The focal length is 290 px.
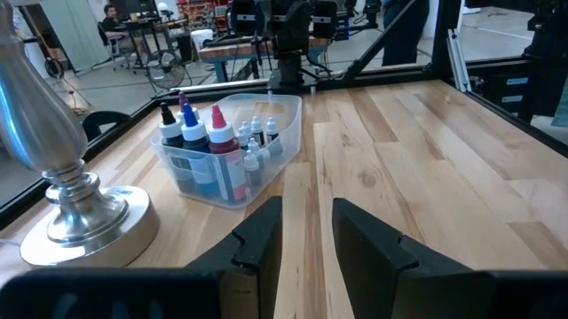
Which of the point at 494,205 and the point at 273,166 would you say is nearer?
the point at 494,205

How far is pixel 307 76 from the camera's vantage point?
0.74 meters

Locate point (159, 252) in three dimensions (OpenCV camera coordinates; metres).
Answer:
(-0.133, 0.094, 0.299)

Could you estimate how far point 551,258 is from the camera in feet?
0.76

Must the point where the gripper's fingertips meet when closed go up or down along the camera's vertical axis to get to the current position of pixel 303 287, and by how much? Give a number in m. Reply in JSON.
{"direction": "down", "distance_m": 0.087}

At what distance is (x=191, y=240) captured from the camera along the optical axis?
30.7 cm

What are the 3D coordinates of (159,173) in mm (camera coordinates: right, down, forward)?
(-196, 17, 443)

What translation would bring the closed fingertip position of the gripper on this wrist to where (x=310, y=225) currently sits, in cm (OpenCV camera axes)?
(1.5, 4.8, 19.4)

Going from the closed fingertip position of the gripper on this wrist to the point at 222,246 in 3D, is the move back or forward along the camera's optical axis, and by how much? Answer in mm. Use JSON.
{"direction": "back", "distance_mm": 43}

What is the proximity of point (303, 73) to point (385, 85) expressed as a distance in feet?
0.67

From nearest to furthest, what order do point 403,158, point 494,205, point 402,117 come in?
point 494,205 < point 403,158 < point 402,117

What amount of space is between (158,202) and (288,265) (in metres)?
0.21

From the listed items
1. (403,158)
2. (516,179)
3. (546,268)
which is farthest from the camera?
(403,158)

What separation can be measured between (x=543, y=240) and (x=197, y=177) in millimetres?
350

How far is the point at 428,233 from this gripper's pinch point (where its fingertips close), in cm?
21.2

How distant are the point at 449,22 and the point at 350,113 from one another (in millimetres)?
350

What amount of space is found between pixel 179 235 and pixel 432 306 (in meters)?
0.31

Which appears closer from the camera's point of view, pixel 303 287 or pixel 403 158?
pixel 303 287

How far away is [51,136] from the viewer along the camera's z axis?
254mm

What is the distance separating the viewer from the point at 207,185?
0.35 meters

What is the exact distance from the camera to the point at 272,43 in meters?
0.65

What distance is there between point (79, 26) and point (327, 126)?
4915 millimetres

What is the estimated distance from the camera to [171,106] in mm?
746

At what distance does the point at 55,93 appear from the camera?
26.3cm

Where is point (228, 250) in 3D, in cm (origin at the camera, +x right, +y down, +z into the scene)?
(-1.3, 2.0, 6.5)

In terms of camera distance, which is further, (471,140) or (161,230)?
(471,140)

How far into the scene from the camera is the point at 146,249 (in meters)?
0.30
